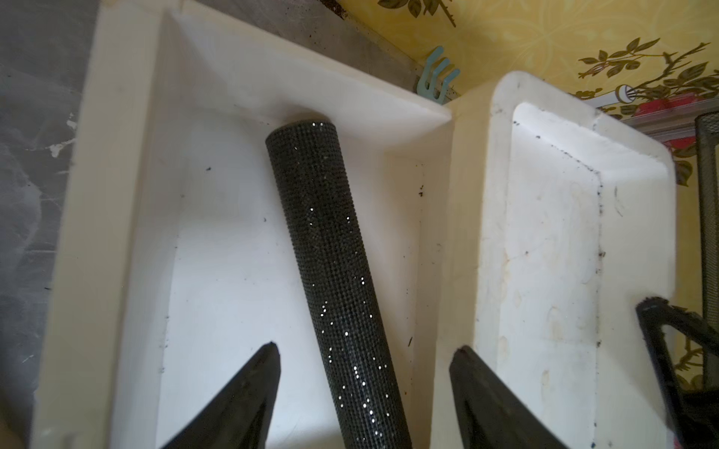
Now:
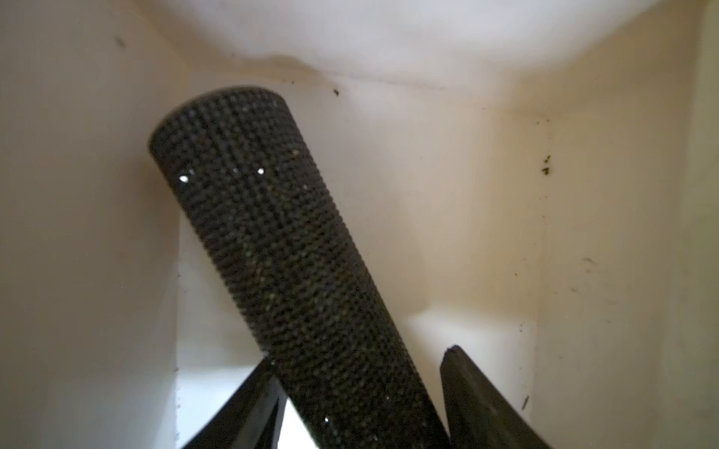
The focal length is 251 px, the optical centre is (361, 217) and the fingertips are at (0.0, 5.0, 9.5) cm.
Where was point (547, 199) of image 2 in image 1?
[422, 211]
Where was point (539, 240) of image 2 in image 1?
[414, 239]
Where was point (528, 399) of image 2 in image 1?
[412, 339]
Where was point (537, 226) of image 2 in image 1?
[416, 226]
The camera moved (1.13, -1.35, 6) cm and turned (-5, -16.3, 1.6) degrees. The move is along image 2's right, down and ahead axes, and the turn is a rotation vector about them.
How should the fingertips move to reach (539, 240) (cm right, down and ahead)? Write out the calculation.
In image 1: (414, 239)
Lens distortion: small
With the camera's turn undone = (414, 239) rotated by (5, 16.3, -1.6) degrees = (496, 215)
Shift in x = 496 − 539 = -43 px
Pixels from centre = 496 − 361 = 135 px
Depth = (focal length × move right − pixels from centre × move ahead) / shift = (251 × 1.13 − 135 × 6) / (-43) = (283.63 − 810) / (-43) = -526.37 / (-43) = 12.2 cm
Right of the camera = (x − centre x) × depth / focal length = (539 − 361) × 12.2 / 251 = 8.7 cm
Down from the camera = (y − centre y) × depth / focal length = (240 − 217) × 12.2 / 251 = 1.1 cm
From the fingertips = (right, down, depth) − fingertips = (8.7, 1.1, 12.2) − (0.0, 5.0, 9.5) = (8.7, -3.9, 2.7) cm
Would the fingertips close on that exact spot? no
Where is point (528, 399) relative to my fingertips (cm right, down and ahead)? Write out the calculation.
In image 1: (412, 339)
Lens distortion: small
With the camera's turn undone = (412, 339) rotated by (5, 16.3, -1.6) degrees = (493, 322)
Shift in y = 322 − 399 = -77 px
Pixels from centre = 322 − 217 = 105 px
Depth = (focal length × move down − pixels from centre × move ahead) / shift = (251 × (-1.35) − 105 × 6) / (-77) = (-338.85 − 630) / (-77) = -968.85 / (-77) = 12.6 cm
Right of the camera ≈ 8.4 cm
Down from the camera ≈ 8.6 cm
From the fingertips = (right, down, depth) − fingertips = (8.4, 8.6, 12.6) − (0.0, 5.0, 9.5) = (8.4, 3.6, 3.1) cm
Would the fingertips close on that exact spot? no
